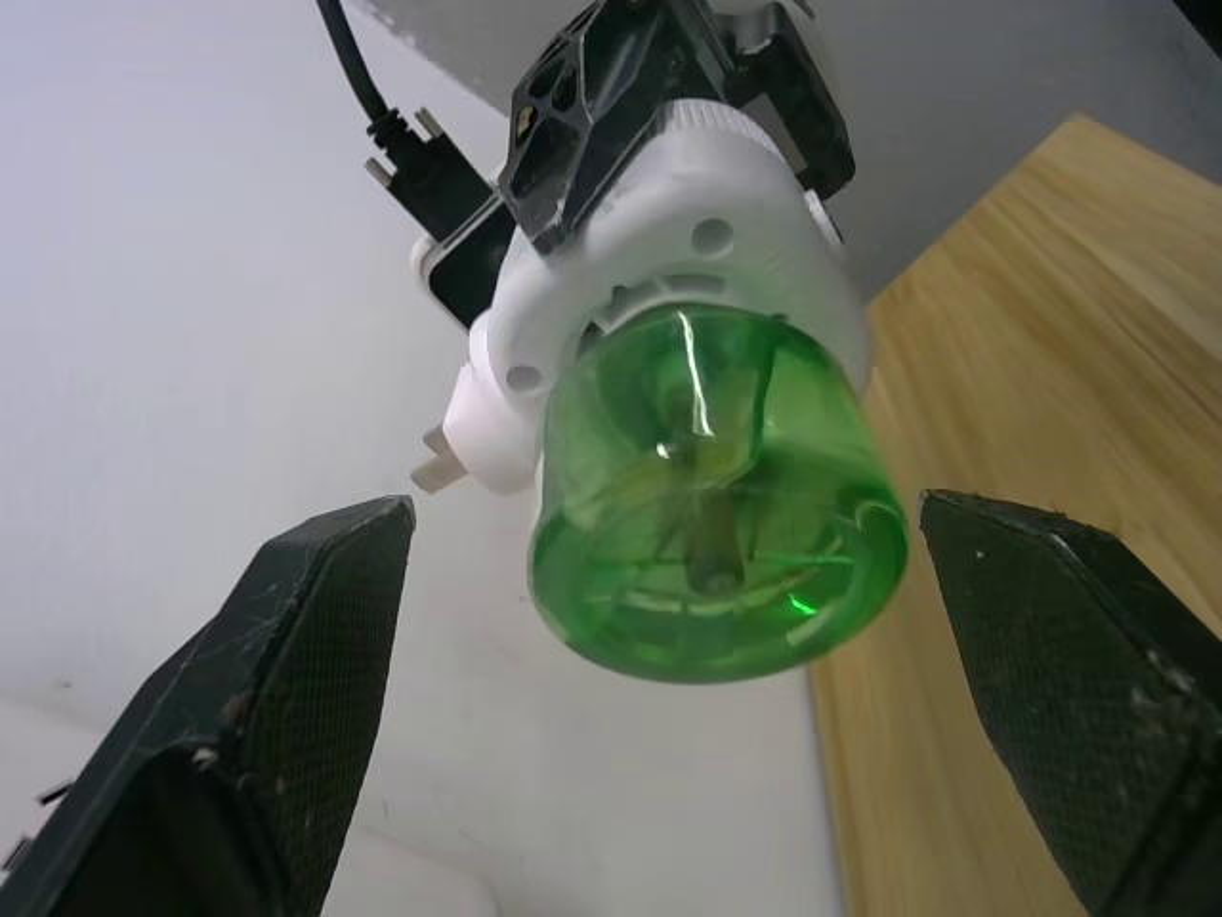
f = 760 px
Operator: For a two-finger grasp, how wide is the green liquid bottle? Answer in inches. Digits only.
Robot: 1.8
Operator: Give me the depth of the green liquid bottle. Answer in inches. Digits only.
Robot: 3.8
